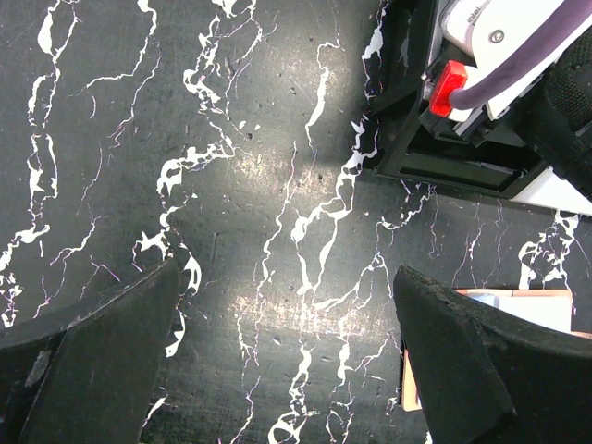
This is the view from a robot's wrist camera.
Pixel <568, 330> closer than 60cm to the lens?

Yes

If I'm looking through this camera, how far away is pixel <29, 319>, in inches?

10.0in

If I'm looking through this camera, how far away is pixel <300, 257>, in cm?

29.0cm

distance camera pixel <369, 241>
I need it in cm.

30.1cm

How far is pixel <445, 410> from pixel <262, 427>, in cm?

23.2cm

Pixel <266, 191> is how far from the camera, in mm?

283mm

